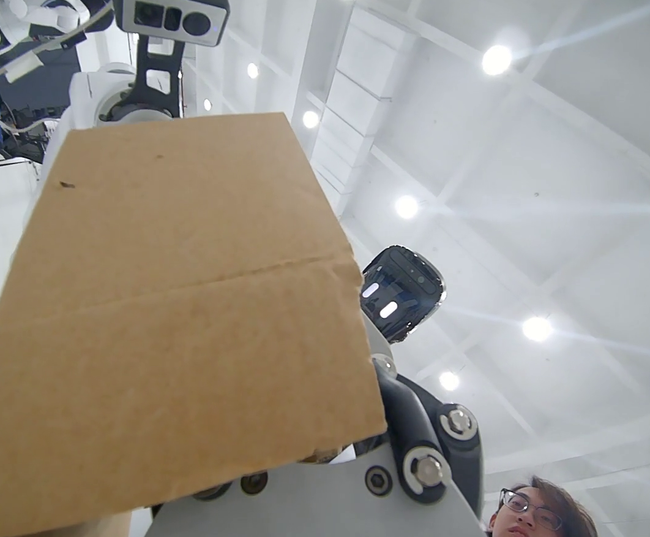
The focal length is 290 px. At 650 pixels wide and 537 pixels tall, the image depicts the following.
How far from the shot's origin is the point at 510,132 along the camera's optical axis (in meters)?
4.039

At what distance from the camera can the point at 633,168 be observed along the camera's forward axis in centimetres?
334.6

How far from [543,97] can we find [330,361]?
16.735 ft

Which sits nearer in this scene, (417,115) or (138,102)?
(138,102)

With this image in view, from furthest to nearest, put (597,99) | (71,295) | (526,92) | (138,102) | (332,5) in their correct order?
(332,5) → (526,92) → (597,99) → (138,102) → (71,295)

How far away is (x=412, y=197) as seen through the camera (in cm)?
514.3

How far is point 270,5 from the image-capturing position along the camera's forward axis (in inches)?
211.82

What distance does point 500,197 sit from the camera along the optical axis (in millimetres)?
4339

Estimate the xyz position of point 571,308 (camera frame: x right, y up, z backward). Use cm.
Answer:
(352.2, -56.7, -411.3)

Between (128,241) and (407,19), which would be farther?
(407,19)

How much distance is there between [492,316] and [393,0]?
5.109 meters

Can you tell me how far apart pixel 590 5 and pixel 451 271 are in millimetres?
3774

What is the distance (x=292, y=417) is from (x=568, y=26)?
17.250 feet

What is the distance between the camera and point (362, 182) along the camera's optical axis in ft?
18.717

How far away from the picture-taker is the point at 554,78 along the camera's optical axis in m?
3.580

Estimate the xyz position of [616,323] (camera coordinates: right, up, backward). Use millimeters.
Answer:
(3942, -732, -3808)

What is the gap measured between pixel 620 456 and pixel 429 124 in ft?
18.601

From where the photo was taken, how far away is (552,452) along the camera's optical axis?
14.105 feet

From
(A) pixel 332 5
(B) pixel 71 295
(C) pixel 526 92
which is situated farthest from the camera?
(A) pixel 332 5

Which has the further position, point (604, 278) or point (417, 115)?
point (417, 115)

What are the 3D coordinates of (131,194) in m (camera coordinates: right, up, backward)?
(-0.055, 0.021, -0.080)

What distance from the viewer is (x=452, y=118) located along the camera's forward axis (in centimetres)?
442.6

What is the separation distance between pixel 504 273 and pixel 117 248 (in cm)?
524.6
